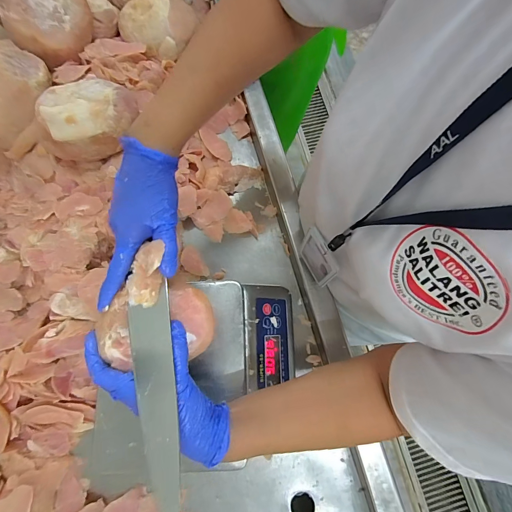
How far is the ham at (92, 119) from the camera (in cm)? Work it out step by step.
Edge pixels: (35, 113), (137, 113)
Real span ~ 15.7 cm
Span in the image = 137 - 35 = 102 px
Focal length ~ 310 px
Depth = focal length * real span / span in the image = 310 * 15.7 / 102 = 47.7 cm
